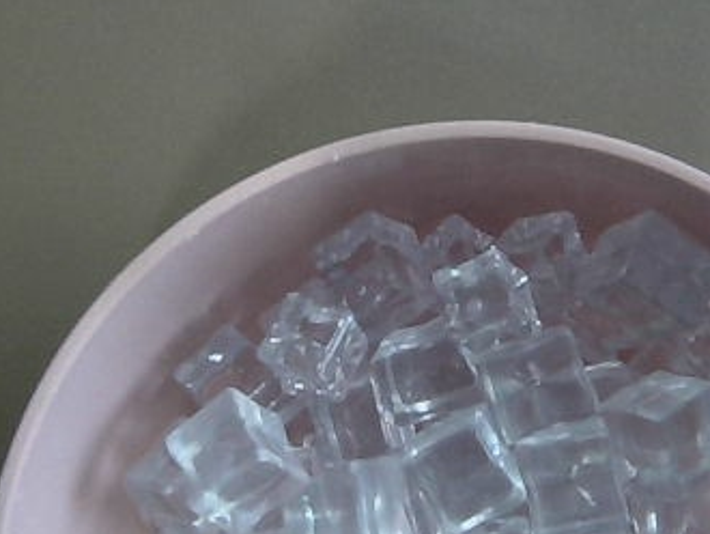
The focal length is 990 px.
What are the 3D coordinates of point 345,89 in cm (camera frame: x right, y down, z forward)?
(-0.3, -5.3, 29.8)

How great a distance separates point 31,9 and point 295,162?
141 mm

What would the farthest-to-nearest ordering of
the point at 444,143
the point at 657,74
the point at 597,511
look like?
the point at 657,74
the point at 597,511
the point at 444,143

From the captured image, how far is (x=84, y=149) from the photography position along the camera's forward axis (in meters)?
0.300

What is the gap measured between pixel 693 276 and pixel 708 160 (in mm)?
83

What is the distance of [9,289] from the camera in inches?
11.84

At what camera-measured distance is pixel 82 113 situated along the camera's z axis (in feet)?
0.983

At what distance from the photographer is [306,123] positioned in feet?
0.980

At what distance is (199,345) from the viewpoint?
25.6 cm

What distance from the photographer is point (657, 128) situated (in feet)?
0.976

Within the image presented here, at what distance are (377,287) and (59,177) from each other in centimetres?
11.1

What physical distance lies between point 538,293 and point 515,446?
0.122ft

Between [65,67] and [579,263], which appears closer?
[579,263]

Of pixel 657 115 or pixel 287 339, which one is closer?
pixel 287 339

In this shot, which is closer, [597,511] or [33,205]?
[597,511]

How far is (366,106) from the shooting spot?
298 millimetres

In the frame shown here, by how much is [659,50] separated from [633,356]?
0.351 feet

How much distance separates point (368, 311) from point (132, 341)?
0.058 m

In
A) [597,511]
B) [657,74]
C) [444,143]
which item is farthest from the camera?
[657,74]

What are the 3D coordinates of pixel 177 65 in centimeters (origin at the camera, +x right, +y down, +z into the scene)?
(-5.3, -6.0, 29.9)

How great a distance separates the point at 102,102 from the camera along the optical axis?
300 mm

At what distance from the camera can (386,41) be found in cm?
29.8

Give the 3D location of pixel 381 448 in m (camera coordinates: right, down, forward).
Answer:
(0.007, 0.044, 0.241)
